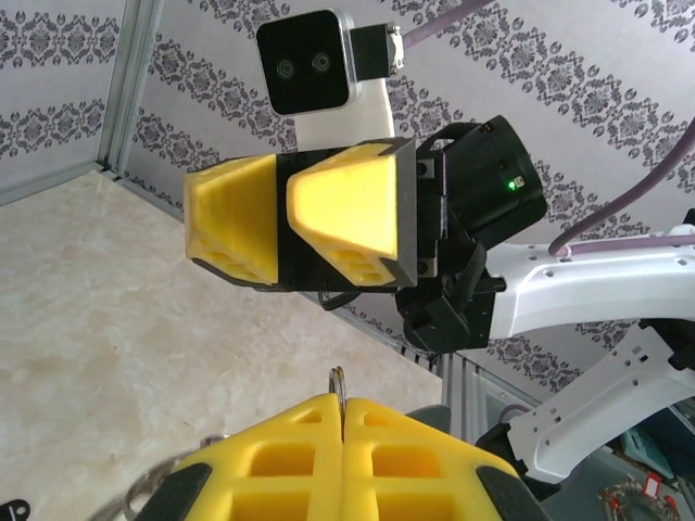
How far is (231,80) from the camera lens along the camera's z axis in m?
0.695

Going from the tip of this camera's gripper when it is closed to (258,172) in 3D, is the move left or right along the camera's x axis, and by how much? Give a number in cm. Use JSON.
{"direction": "left", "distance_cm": 3.4}

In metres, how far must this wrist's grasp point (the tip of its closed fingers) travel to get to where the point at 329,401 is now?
0.009

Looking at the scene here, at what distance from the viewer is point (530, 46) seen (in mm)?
571

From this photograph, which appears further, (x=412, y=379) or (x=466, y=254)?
(x=412, y=379)

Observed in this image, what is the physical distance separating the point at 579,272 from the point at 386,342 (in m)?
0.510

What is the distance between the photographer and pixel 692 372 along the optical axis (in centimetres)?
35.8

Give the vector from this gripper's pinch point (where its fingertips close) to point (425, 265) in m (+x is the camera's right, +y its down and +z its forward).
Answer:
(0.039, -0.034, 0.109)

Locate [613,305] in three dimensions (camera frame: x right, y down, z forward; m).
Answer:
(0.203, 0.031, 0.315)

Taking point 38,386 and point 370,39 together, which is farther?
point 38,386

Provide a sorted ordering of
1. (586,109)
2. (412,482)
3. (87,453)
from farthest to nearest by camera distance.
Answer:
(586,109)
(87,453)
(412,482)

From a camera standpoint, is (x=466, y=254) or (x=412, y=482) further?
(x=466, y=254)

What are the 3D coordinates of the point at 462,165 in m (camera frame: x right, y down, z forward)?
(0.072, -0.058, 0.252)

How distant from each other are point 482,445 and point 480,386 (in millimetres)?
285

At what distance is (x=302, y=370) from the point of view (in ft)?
2.009

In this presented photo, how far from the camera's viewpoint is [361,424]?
7.8cm

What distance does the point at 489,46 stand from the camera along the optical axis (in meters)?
0.583

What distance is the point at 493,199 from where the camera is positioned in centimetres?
25.1

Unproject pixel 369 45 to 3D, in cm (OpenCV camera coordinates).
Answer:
(1.3, -9.9, 19.2)

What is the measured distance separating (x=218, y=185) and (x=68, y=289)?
19.39 inches

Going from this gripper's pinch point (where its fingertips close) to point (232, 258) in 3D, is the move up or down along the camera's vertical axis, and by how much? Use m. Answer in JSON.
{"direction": "up", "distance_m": 0.036}

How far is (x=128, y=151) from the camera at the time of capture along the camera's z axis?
802 mm

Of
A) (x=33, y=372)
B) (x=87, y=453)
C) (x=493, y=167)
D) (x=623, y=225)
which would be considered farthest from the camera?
(x=623, y=225)

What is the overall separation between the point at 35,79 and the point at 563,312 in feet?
2.302

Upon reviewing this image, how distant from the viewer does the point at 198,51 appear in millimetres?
685

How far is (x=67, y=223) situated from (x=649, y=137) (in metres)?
0.835

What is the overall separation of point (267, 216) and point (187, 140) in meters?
0.663
